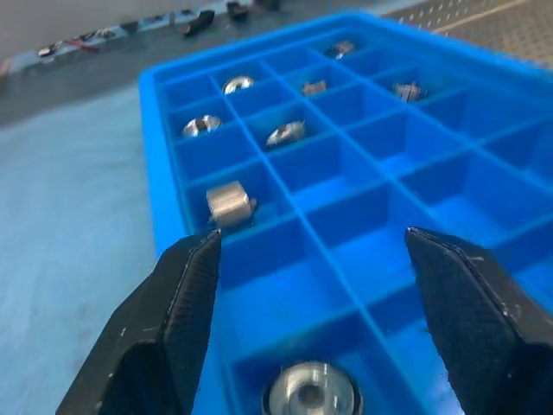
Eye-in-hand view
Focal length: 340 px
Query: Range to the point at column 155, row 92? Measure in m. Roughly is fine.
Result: 0.29 metres.
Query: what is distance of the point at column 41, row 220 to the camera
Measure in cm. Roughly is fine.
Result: 30 centimetres.
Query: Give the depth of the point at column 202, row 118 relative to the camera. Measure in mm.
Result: 286 millimetres.
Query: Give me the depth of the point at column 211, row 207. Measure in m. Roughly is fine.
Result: 0.20 metres.
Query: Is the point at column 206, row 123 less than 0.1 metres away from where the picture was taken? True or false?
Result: False.
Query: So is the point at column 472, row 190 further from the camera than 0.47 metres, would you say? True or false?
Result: False.
